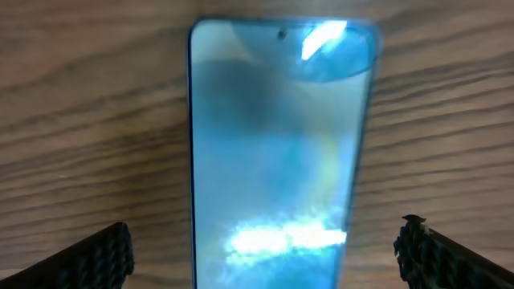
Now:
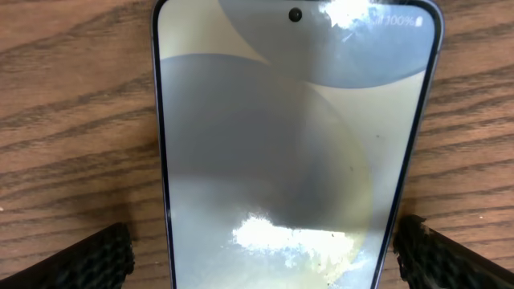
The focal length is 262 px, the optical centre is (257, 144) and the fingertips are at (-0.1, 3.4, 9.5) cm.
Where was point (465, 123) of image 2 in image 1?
[402, 108]
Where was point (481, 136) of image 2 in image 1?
[413, 118]
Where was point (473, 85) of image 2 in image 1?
[406, 81]
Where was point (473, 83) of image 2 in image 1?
[406, 80]
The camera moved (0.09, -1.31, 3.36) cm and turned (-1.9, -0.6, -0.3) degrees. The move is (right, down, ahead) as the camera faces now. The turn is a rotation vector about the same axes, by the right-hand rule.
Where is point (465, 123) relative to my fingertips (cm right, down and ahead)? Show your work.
Match in image 1: (402, 108)
Lens distortion: small
Corrected for the turn = (402, 108) rotated by (1.9, 0.6, 0.3) degrees = (407, 100)
Shift in x = 407 - 465 = -58 px
Pixels from centre = 407 - 257 = 150 px
Depth = (focal length * move right - pixels from centre * move ahead) / shift = (262 * 0.09 - 150 * 3.36) / (-58) = (23.58 - 504) / (-58) = -480.42 / (-58) = 8.3 cm
Right of the camera = (x - centre x) * depth / focal length = (465 - 257) * 8.3 / 262 = 6.6 cm
Down from the camera = (y - centre y) * depth / focal length = (123 - 144) * 8.3 / 262 = -0.7 cm
Offset = (right, down, depth) - fingertips = (6.6, -0.7, 8.3) - (-0.1, 3.4, 9.5) = (6.7, -4.1, -1.2) cm
Between the fingers? no
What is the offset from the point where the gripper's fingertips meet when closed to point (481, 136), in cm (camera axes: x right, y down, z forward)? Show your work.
Match in image 1: (413, 118)
Lens distortion: small
Corrected for the turn = (413, 118) rotated by (1.9, 0.6, 0.3) degrees = (418, 110)
Shift in x = 418 - 481 = -63 px
Pixels from centre = 418 - 257 = 161 px
Depth = (focal length * move right - pixels from centre * move ahead) / shift = (262 * 0.09 - 161 * 3.36) / (-63) = (23.58 - 540.96) / (-63) = -517.38 / (-63) = 8.2 cm
Right of the camera = (x - centre x) * depth / focal length = (481 - 257) * 8.2 / 262 = 7.0 cm
Down from the camera = (y - centre y) * depth / focal length = (136 - 144) * 8.2 / 262 = -0.3 cm
Offset = (right, down, depth) - fingertips = (7.0, -0.3, 8.2) - (-0.1, 3.4, 9.5) = (7.1, -3.7, -1.3) cm
Between the fingers? no
